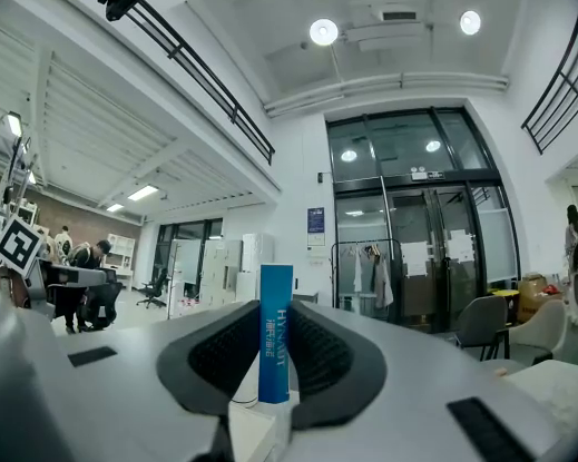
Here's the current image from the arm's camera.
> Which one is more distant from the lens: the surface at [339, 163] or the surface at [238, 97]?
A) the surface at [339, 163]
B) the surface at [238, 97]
A
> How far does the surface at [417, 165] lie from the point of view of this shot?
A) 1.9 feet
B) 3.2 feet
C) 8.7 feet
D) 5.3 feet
C
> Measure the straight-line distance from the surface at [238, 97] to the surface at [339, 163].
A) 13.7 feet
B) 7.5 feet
B
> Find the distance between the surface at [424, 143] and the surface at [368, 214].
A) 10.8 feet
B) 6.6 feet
B
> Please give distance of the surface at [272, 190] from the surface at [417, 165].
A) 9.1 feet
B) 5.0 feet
A
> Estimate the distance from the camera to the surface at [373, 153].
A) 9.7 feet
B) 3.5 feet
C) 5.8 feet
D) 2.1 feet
A
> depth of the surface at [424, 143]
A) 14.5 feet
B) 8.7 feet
B
